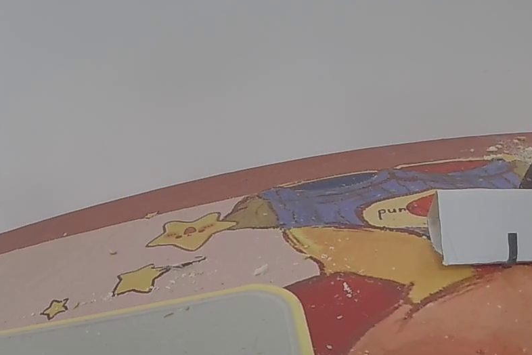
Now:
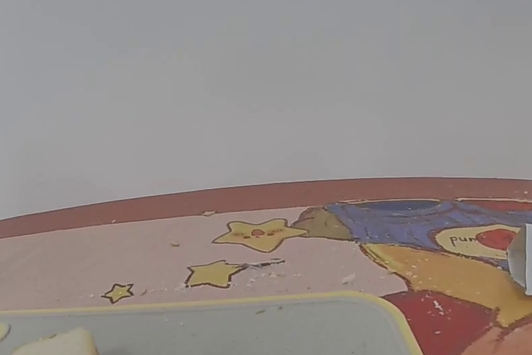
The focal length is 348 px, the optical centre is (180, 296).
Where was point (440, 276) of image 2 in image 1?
[357, 255]
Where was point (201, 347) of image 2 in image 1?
out of view
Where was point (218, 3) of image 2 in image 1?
[138, 6]
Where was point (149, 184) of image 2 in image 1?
[100, 192]
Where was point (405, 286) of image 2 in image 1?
[317, 270]
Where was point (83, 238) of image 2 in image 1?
[36, 255]
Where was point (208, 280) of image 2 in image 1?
[133, 287]
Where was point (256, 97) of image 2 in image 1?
[187, 93]
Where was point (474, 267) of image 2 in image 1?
[397, 241]
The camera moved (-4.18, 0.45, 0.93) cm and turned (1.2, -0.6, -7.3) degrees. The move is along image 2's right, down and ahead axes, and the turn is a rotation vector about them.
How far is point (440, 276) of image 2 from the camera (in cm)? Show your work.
In image 1: (357, 255)
Lens distortion: too large to triangulate
Depth by eye ≈ 15.5 cm
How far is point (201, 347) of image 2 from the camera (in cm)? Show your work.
In image 1: out of view, so can't triangulate
Depth by eye ≈ 14.3 cm
